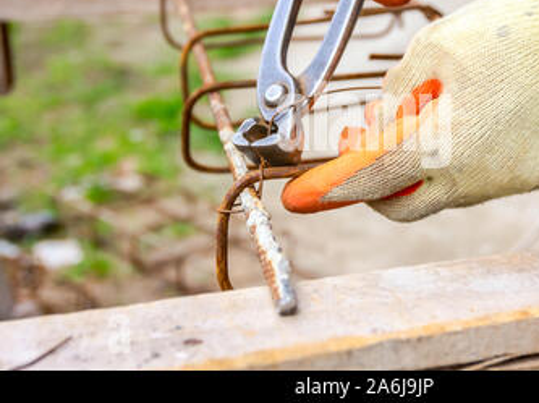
Q1. Depth reading at the white knit work glove at <478, 106> (inches)? Roughly is fine. Leave out the unit.
A1. 23

Q2. Say the depth of the spot at pixel <455, 326>. Give it in inches. Roughly is fine. Leave out the unit.
A2. 20

Q3. Find the distance between the pliers jaw and the camera. Give it in inches. Roughly is fine. Leave out the unit.
A3. 23

Q4. The pliers jaw at <271, 139> to the white knit work glove at <478, 106>, how far (inches)? Roughly is fine. Leave out the unit.
A4. 4

Q5. How far off is the spot at pixel <342, 178> from the spot at pixel <230, 321> (inches)? Roughly is fine. Leave out the unit.
A5. 4

Q6. is the camera less than 40 inches away from the spot at pixel <327, 183>
(Y/N)
A6. Y

